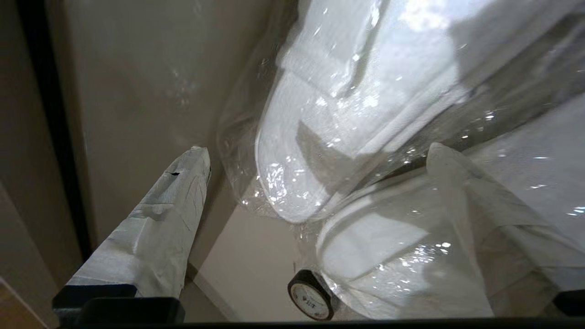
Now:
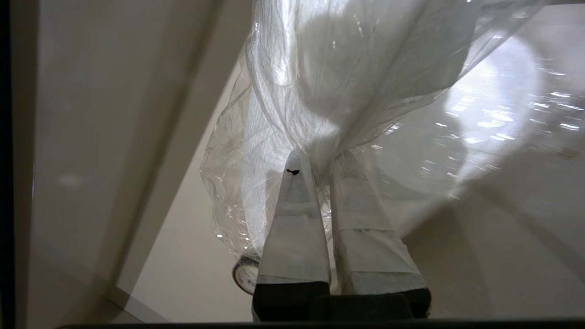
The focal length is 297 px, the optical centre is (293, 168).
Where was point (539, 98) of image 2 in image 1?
out of view
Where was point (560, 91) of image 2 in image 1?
out of view
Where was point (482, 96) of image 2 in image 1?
out of view
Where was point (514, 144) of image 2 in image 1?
out of view
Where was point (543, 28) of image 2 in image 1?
out of view
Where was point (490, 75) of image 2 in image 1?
out of view
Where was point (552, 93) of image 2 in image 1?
out of view
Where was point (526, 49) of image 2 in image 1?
out of view
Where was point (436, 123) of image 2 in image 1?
out of view
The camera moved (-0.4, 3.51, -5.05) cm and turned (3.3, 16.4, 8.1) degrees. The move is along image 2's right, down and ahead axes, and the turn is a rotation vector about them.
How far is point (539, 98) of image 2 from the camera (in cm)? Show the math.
Same point in image 1: out of view, so can't triangulate
Depth by eye ≈ 21.9 cm
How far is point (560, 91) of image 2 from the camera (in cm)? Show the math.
Same point in image 1: out of view, so can't triangulate
Depth by eye ≈ 21.2 cm
